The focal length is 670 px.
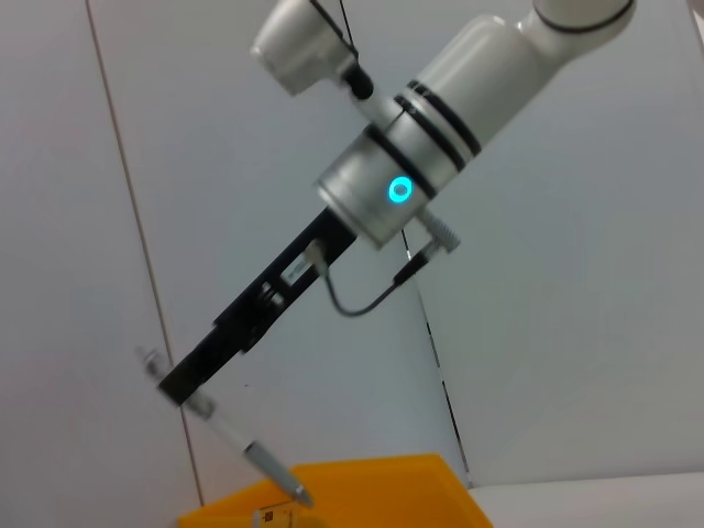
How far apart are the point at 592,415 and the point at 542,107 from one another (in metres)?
0.365

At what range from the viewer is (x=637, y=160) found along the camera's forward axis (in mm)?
733

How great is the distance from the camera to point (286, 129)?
0.804 metres

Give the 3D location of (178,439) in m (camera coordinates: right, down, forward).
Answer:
(-0.147, 0.154, 0.599)

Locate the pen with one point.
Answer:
[237, 440]

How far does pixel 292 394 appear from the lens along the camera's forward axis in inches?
27.84

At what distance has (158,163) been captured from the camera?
655 mm

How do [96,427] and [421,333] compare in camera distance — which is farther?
[421,333]

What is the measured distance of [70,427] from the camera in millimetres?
532

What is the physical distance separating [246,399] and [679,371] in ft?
1.498

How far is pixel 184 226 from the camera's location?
2.163 ft

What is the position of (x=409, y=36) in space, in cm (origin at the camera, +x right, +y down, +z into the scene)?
(8.6, -30.5, 89.2)

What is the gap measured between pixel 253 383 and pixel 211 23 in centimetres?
40.2

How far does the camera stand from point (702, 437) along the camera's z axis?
71.3 cm

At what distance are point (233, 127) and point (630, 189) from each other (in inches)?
17.35

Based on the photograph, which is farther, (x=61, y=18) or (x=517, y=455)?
(x=517, y=455)

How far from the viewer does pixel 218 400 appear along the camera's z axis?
63.8cm

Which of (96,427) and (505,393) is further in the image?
(505,393)
